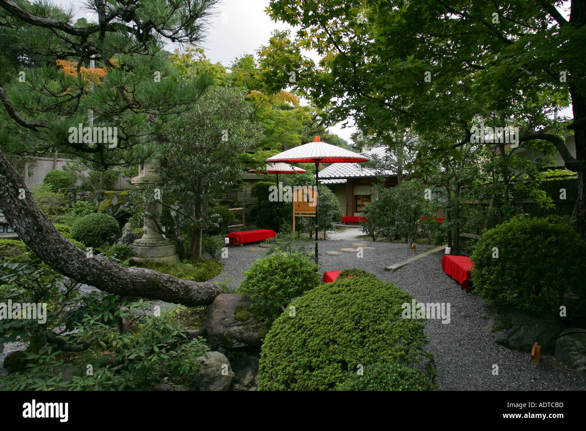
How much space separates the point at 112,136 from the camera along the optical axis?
148 inches

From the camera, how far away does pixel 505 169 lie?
633cm

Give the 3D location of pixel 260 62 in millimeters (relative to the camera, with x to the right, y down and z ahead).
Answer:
(-549, -2573, 5137)

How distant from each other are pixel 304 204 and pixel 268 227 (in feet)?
9.14

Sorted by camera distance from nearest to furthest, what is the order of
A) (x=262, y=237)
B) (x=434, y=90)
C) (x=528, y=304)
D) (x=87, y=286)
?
1. (x=528, y=304)
2. (x=434, y=90)
3. (x=87, y=286)
4. (x=262, y=237)

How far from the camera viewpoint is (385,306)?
3.00 m

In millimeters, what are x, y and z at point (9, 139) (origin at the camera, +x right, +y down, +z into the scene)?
(-3323, -895, 3578)

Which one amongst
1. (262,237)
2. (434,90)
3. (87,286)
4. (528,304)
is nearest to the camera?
(528,304)

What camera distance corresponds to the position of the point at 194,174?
7.27 meters

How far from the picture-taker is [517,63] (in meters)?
2.88

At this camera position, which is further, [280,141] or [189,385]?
[280,141]

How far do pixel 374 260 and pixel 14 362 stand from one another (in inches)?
285

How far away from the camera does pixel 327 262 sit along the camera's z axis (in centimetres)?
823

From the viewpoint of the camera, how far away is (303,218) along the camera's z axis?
12625 mm

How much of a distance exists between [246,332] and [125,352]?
147cm

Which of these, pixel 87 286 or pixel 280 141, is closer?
pixel 87 286

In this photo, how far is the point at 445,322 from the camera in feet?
15.0

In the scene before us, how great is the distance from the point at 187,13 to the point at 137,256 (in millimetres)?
5563

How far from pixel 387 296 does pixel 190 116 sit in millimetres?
6096

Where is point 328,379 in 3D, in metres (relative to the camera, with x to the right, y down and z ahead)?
(0.29, 1.36, 2.53)

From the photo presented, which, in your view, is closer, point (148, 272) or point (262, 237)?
point (148, 272)

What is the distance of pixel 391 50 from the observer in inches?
163

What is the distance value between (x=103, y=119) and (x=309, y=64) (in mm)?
2875
